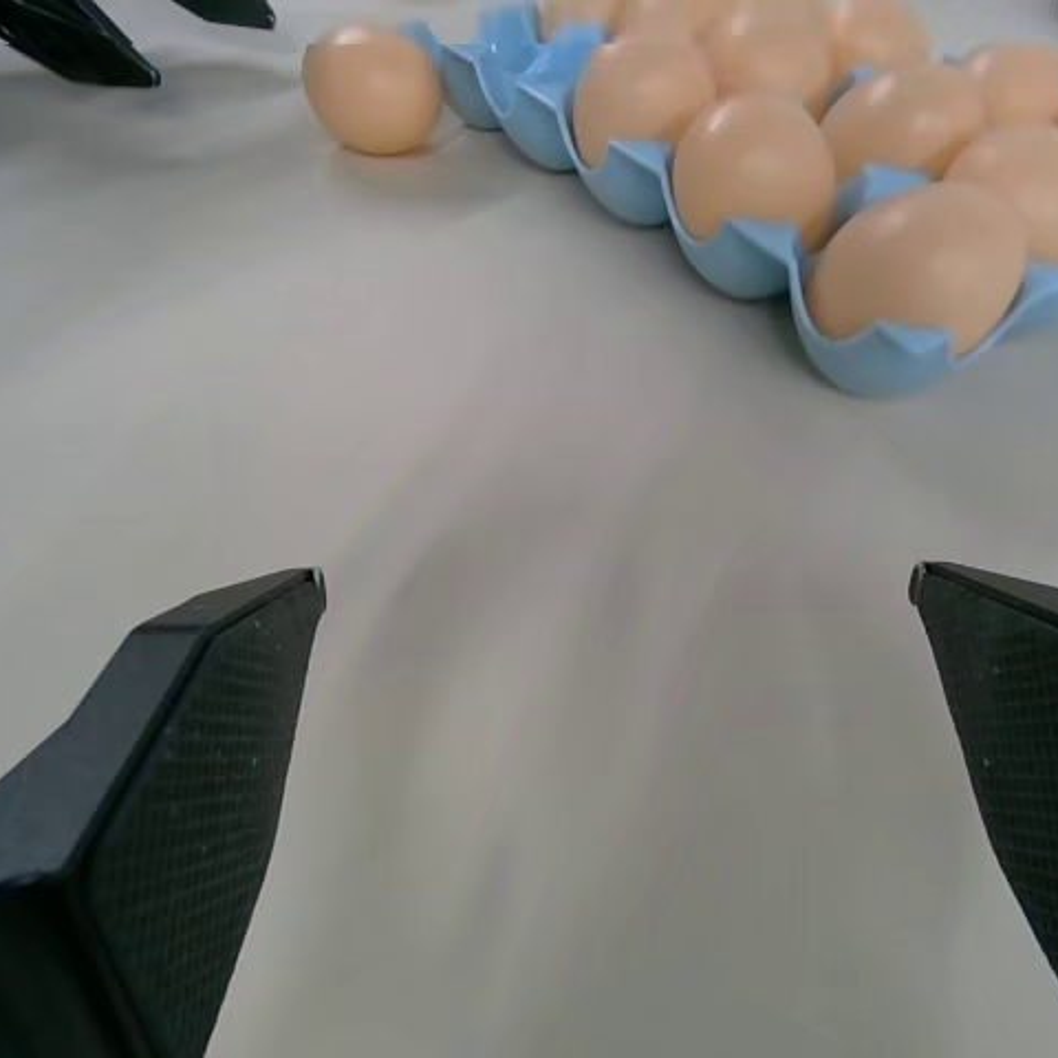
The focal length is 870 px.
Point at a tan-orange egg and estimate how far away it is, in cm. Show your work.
Position in the image: (935, 254)
Edges: (825, 250), (1022, 277)
Apparent size = sqrt((1022 - 825)^2 + (277 - 250)^2) = 199 px
True size ≈ 4.3 cm
Depth = focal length * true size / apparent size = 870 * 4.3 / 199 = 18.8 cm
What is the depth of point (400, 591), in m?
0.169
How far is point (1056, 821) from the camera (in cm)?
7.5
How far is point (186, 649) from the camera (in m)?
0.072
